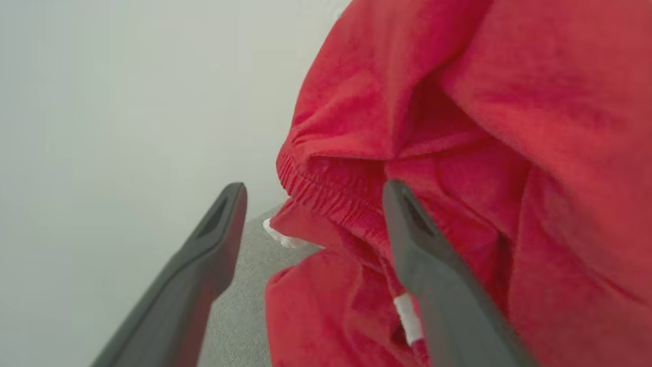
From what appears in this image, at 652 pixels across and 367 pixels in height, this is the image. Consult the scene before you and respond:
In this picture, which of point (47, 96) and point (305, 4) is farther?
point (305, 4)

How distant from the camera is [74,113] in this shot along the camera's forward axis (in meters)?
0.285

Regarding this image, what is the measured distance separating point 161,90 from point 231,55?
0.073 meters

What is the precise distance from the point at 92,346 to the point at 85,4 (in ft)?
1.285

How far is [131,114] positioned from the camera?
0.310m

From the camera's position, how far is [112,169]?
325 millimetres

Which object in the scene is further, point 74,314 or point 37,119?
point 74,314

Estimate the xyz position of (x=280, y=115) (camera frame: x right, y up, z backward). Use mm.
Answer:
(-50, 76, -392)

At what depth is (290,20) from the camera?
34.7cm

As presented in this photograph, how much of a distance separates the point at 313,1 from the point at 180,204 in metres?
0.257

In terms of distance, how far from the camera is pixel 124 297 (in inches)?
15.90

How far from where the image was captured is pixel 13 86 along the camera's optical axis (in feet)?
0.837

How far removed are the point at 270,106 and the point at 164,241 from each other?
0.198m

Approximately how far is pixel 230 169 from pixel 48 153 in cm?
17.3

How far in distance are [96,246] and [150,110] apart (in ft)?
0.527

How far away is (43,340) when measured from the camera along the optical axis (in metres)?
0.374

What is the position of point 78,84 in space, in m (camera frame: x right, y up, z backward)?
(-0.210, 0.084, -0.279)

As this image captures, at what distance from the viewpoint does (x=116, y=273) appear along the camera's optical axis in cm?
38.2

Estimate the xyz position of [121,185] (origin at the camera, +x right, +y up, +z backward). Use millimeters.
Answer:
(-203, -2, -336)

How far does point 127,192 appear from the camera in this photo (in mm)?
343

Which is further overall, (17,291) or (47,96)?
(17,291)
